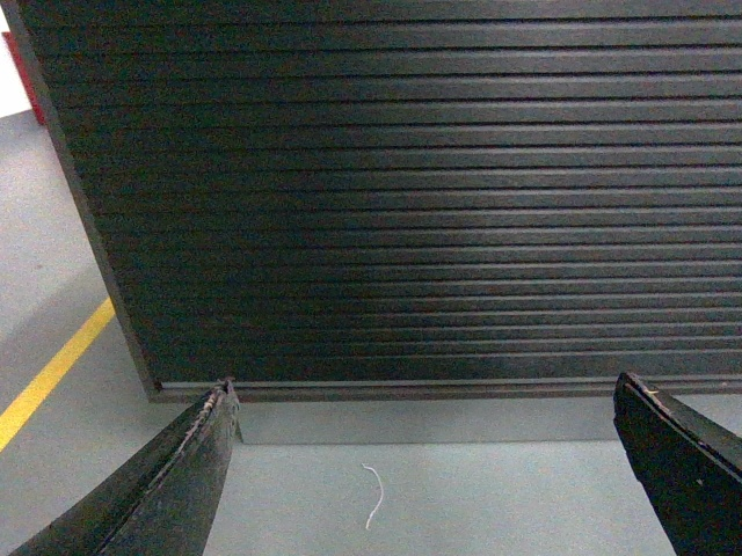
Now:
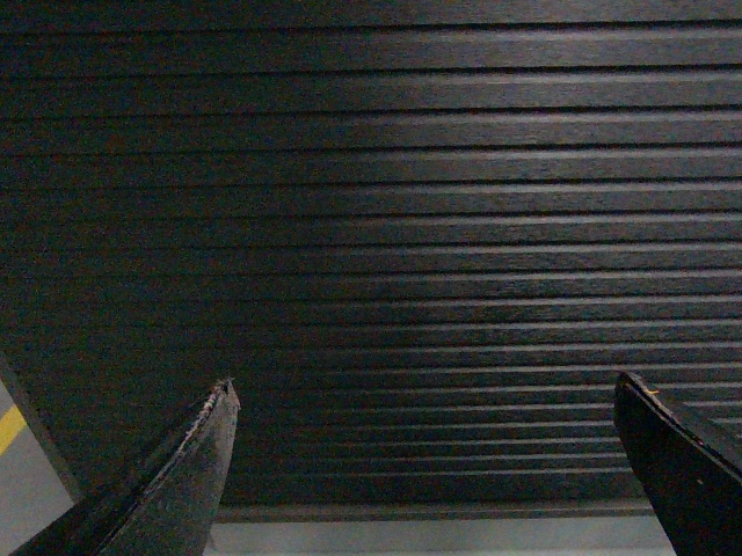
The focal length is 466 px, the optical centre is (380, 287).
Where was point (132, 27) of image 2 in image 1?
[206, 25]
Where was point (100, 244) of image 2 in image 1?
[174, 172]
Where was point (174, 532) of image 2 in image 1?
on the gripper
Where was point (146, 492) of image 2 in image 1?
on the gripper
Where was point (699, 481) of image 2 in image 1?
on the gripper
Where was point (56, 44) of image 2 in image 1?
[158, 37]
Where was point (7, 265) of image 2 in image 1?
[110, 188]
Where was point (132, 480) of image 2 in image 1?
on the gripper
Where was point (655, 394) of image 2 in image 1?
on the gripper
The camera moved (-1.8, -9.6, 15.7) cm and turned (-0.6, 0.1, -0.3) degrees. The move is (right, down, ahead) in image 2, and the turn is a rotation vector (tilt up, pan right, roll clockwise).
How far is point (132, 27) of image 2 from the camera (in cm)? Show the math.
Same point in image 1: (206, 25)
Lens distortion: small
Without the rotation = (206, 25) rotated by (0.6, -0.1, 0.3) degrees = (205, 17)
Shift in x = 205 - 132 = 73 px
Pixels from centre = 205 - 380 = -175 px
Depth = (focal length * move right - pixels from centre * move ahead) / shift = (466 * (-1.8) - (-175) * 15.7) / 73 = (-838.8 - (-2747.5)) / 73 = 1908.7 / 73 = 26.1 cm
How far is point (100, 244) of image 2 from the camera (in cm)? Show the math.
Same point in image 1: (174, 172)
Lens distortion: small
Without the rotation = (174, 172) rotated by (0.6, -0.1, 0.3) degrees = (173, 166)
Shift in y = 166 - 244 = -78 px
Pixels from centre = 166 - 287 = -121 px
Depth = (focal length * move down - pixels from centre * move ahead) / shift = (466 * (-9.6) - (-121) * 15.7) / (-78) = (-4473.6 - (-1899.7)) / (-78) = -2573.9 / (-78) = 33.0 cm
